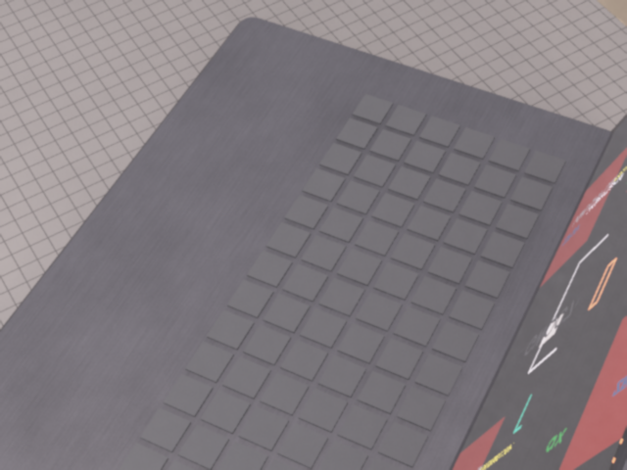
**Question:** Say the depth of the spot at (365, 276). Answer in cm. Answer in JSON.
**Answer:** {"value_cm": 56.7}

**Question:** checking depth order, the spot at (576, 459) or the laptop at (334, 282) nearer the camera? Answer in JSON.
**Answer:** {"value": "spot at (576, 459)"}

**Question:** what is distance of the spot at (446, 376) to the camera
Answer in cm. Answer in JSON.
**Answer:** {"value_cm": 53.3}

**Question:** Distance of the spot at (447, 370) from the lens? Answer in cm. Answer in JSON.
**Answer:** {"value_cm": 53.5}

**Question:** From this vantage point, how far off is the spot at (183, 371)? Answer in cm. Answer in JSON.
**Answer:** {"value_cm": 54.1}

